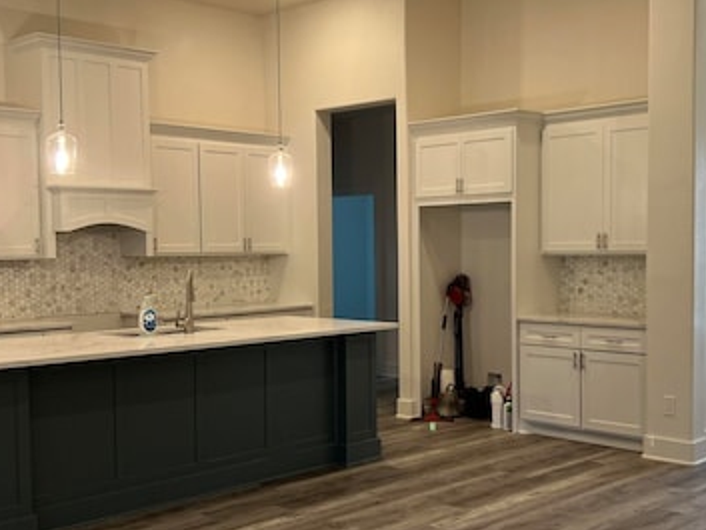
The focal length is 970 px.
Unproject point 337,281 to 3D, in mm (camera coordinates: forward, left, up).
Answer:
(9930, 164, -166)

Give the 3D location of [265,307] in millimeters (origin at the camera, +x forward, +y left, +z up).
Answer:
(8344, 760, -364)

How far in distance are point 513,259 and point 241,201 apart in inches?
97.9

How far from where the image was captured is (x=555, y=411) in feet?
22.6

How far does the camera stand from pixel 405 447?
22.0 feet

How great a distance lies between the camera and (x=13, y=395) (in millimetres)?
4527

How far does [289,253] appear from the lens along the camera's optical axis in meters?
8.66

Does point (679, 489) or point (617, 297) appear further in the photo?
point (617, 297)

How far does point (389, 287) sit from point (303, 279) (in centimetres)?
157

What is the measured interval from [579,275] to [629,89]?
1.43 meters

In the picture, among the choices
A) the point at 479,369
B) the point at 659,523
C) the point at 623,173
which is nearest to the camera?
the point at 659,523

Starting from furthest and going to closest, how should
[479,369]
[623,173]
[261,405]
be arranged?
1. [479,369]
2. [623,173]
3. [261,405]

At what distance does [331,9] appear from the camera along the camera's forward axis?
27.1ft

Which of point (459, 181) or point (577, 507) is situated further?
point (459, 181)

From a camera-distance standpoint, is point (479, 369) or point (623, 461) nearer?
point (623, 461)

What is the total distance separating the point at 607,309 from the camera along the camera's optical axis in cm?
720

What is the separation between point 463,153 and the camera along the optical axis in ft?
24.2

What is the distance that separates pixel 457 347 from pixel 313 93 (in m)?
2.52

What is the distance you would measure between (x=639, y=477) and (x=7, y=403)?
11.9 ft

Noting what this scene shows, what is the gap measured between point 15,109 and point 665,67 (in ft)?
14.4

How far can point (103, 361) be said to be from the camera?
494 cm

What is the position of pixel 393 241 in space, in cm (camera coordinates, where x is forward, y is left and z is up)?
(989, -41, 24)

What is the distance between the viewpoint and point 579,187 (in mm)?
7006
